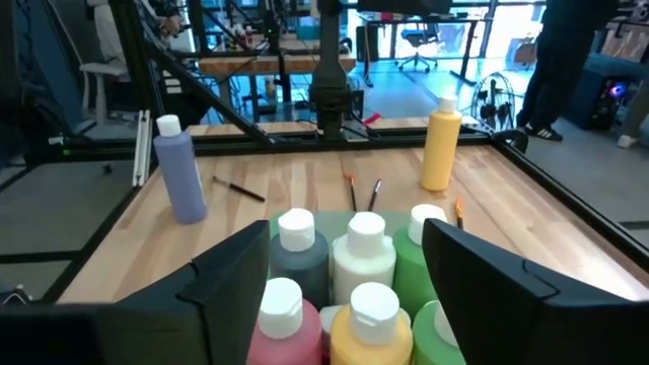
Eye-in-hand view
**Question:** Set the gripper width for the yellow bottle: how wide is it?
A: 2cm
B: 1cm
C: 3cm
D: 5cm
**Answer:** D: 5cm

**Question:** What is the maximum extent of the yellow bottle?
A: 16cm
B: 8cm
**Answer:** A: 16cm

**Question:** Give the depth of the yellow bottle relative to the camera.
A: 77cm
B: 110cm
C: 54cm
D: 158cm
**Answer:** C: 54cm

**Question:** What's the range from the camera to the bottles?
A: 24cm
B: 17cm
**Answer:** A: 24cm

